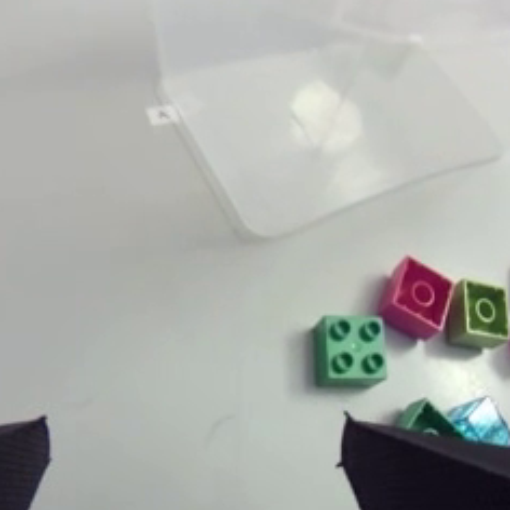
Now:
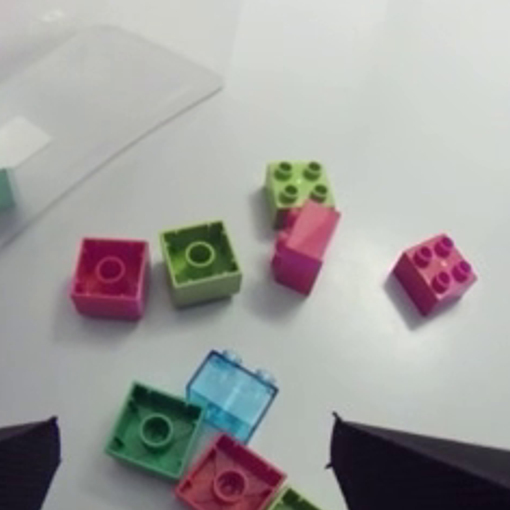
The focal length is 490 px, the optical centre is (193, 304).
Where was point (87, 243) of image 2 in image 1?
[409, 261]
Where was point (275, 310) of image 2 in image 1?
[507, 373]
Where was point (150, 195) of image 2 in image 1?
[441, 233]
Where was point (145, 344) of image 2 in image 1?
[421, 362]
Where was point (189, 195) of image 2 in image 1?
[468, 247]
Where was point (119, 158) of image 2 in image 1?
[420, 186]
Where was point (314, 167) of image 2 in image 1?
out of view
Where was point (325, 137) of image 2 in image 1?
out of view
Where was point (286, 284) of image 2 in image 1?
out of view
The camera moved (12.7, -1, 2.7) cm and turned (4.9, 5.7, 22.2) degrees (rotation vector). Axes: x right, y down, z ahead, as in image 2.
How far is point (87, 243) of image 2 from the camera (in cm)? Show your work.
In image 1: (409, 261)
Lens distortion: too large to triangulate
Estimated depth ≈ 22.7 cm
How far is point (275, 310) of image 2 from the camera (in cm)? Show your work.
In image 1: (507, 373)
Lens distortion: too large to triangulate
Estimated depth ≈ 23.6 cm
